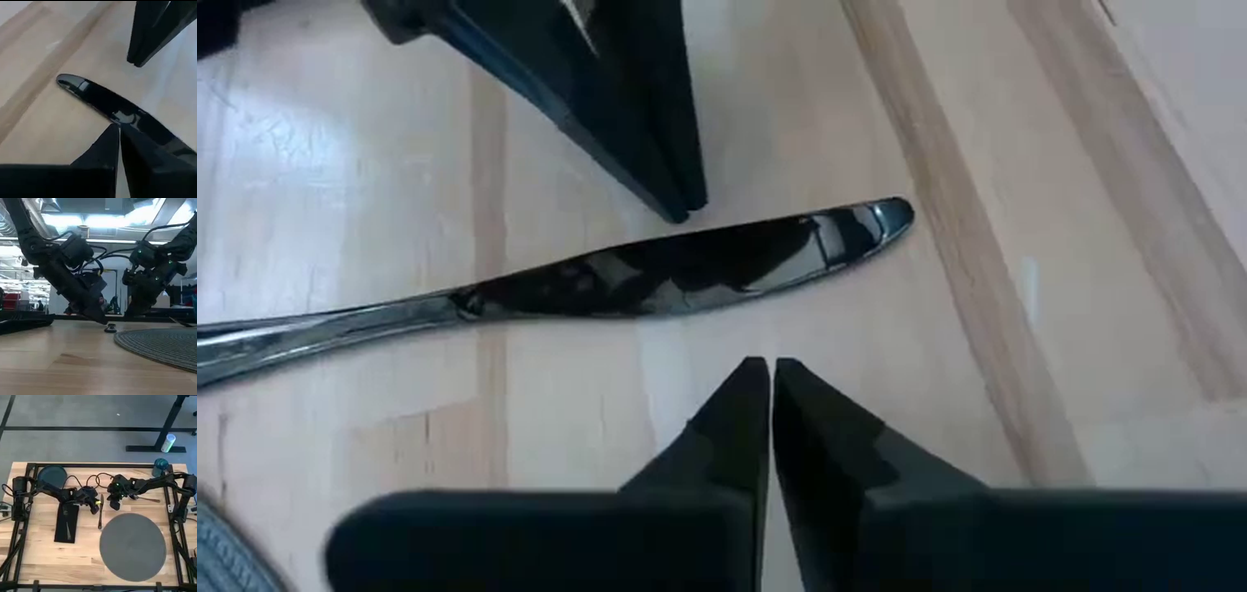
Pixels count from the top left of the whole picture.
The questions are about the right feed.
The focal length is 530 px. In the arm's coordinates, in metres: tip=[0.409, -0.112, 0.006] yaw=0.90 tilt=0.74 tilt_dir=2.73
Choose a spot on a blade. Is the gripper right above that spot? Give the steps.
Blade: at (675, 272)
Spot straight below the gripper: (780, 401)
Error right in the picture: about -0.025 m
Error up in the picture: about 0.033 m
Picture right, in the arm's axes = (cos(yaw), sin(yaw)) = (cos(0.90), sin(0.90)) = (0.622, 0.783)
Picture up, in the arm's axes = (-sin(yaw), cos(yaw)) = (-0.783, 0.622)
Move = error right * picture right + error up * picture up = -0.025 * (0.622, 0.783) + 0.033 * (-0.783, 0.622) = (-0.041, 0.001) m
New position = tip + move = (0.409, -0.112) + (-0.041, 0.001) = (0.368, -0.111) m
Length of the move = sqrt((-0.041)^2 + 0.001^2) = 0.041 m
Lined up (within 0.02 m)? 0.041 >= 0.02, so no
